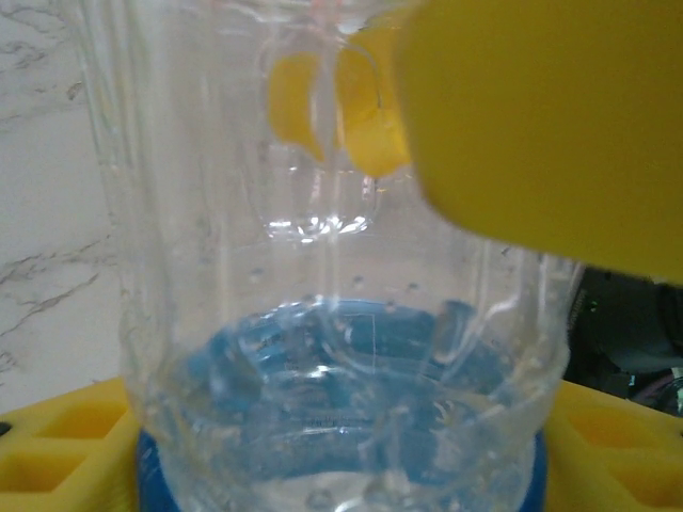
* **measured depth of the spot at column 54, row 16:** 249 millimeters
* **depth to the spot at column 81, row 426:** 67 millimeters
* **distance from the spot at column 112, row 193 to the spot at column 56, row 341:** 84 millimeters
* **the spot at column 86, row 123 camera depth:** 237 millimeters
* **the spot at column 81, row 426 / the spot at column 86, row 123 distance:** 223 millimeters
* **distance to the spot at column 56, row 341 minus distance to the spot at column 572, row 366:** -135 millimeters
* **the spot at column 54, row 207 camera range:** 216 millimeters
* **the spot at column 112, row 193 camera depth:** 233 millimeters
